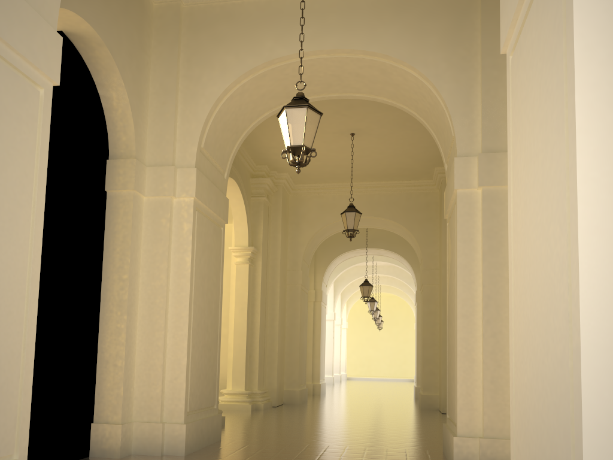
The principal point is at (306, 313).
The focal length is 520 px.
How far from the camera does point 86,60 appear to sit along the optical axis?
21.9 feet

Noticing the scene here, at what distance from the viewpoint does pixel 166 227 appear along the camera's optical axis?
289 inches

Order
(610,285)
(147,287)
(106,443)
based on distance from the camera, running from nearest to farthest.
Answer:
(610,285) < (106,443) < (147,287)

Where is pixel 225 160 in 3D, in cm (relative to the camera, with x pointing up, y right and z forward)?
(250, -132, 859)

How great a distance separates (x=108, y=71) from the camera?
22.2 ft

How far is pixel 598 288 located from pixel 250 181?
12.8 m

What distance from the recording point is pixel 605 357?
7.16ft

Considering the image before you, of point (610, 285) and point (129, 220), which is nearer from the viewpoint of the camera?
point (610, 285)

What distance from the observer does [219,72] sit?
7.52m

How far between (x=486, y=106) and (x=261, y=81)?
3276 mm

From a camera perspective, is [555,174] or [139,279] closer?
[555,174]

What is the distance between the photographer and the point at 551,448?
8.51ft

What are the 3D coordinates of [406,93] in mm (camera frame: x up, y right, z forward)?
(3303, 1498, 7877)

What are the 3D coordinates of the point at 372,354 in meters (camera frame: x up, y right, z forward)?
(-3.27, 5.25, 41.60)

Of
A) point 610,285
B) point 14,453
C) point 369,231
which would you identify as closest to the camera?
point 610,285

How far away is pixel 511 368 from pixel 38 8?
14.9ft

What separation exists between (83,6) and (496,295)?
233 inches

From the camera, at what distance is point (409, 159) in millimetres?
13692

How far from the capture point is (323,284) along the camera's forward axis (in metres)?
20.6

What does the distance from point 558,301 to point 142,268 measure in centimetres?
599

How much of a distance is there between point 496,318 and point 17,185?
529cm

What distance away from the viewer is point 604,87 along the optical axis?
2280 mm

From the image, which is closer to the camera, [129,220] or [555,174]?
[555,174]
